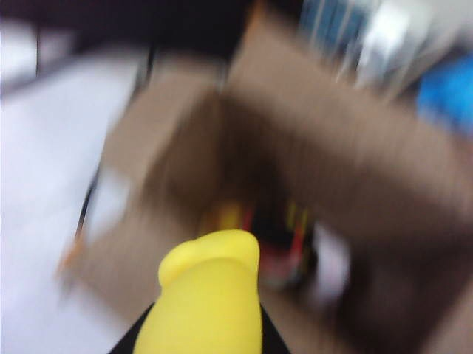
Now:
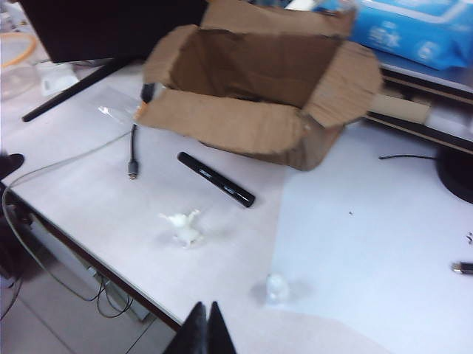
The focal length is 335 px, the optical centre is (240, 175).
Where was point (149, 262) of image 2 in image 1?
out of view
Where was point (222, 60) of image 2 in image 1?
[248, 138]
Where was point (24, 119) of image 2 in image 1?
out of view
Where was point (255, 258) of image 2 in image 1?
out of view
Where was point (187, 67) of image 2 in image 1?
[184, 150]
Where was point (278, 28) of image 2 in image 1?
[365, 143]
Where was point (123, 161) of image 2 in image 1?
[60, 246]
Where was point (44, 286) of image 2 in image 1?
out of view
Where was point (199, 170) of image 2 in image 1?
hidden
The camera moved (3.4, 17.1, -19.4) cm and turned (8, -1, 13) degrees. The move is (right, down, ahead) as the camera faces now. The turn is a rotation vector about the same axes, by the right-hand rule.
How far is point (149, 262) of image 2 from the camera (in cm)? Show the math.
Same point in image 1: out of view, so can't triangulate
Depth: about 38.9 cm
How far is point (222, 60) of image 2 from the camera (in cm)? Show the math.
Same point in image 1: (248, 138)
Lens distortion: small
Corrected for the turn = (248, 138) rotated by (-8, 1, -13) degrees = (251, 183)
Parallax in y = 183 - 60 = 123 px
Pixels from centre = 183 - 175 = 8 px
Depth = (focal length * move down - pixels from centre * move ahead) / parallax = (335 * 17.1 - 8 * (-19.4)) / 123 = (5728.5 - (-155.2)) / 123 = 5883.7 / 123 = 47.8 cm
